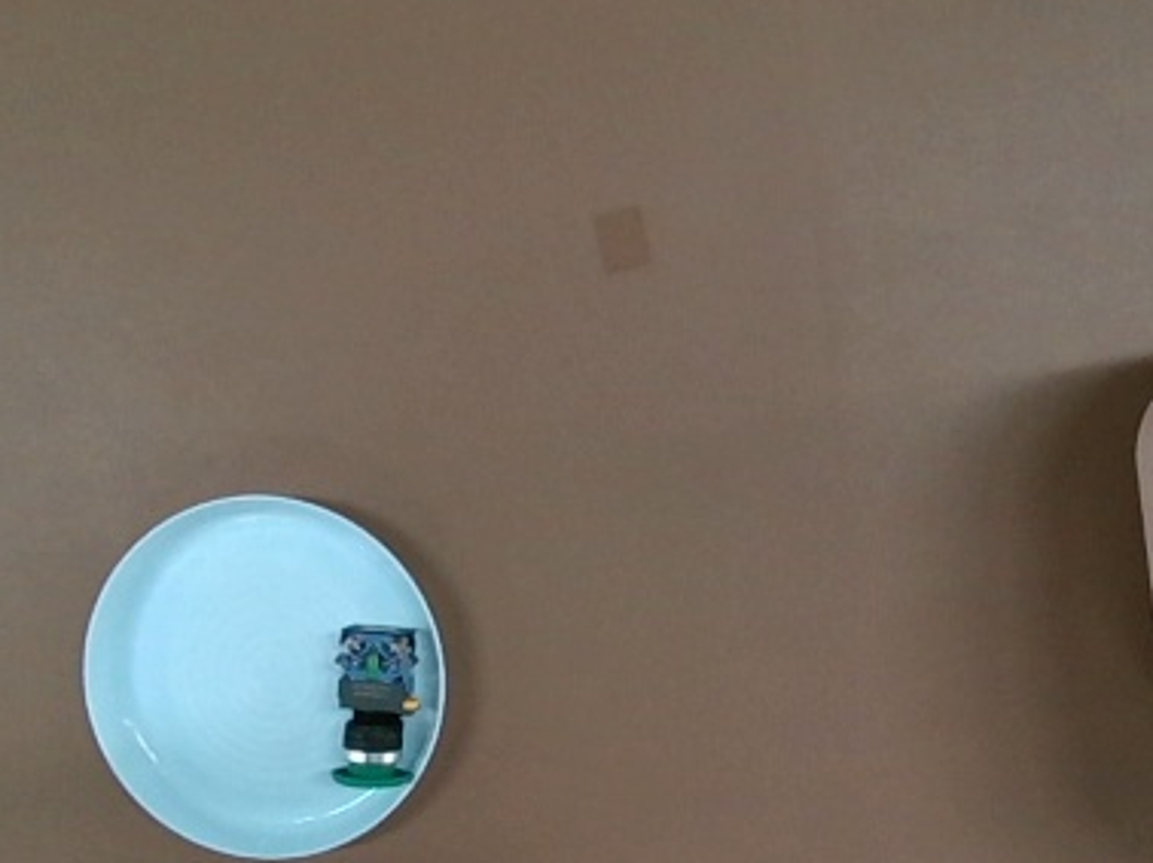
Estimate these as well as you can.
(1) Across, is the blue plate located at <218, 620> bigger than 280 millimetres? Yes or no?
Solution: No.
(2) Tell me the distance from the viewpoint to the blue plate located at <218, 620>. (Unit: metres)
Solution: Approximately 0.61 metres.
